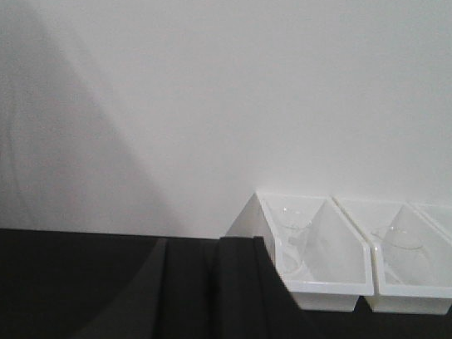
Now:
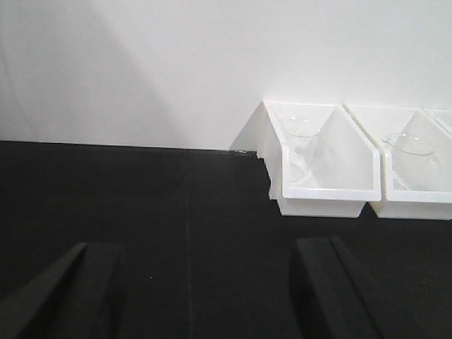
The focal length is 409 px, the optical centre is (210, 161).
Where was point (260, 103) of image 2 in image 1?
[253, 194]
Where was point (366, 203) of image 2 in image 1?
[360, 297]
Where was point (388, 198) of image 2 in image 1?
[381, 293]
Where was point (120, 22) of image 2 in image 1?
[124, 120]
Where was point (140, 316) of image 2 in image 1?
out of view
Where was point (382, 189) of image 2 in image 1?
[374, 283]
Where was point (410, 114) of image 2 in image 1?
[397, 207]
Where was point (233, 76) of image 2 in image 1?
[227, 169]
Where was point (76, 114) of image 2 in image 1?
[76, 203]
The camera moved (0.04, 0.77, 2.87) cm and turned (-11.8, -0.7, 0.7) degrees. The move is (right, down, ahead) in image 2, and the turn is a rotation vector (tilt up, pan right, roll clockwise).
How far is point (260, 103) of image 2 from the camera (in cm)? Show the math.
Match in image 1: (253, 194)
Lens distortion: small
Corrected for the turn = (253, 194) rotated by (11.8, 0.7, -0.7) degrees = (258, 109)
Shift in y = 109 - 103 = 6 px, too small to triangulate
Depth ≈ 77.0 cm
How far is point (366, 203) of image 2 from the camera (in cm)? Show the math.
Match in image 1: (360, 297)
Lens distortion: small
Corrected for the turn = (360, 297) rotated by (11.8, 0.7, -0.7) degrees = (360, 207)
Shift in x = 360 - 366 = -6 px, too small to triangulate
Depth ≈ 69.9 cm
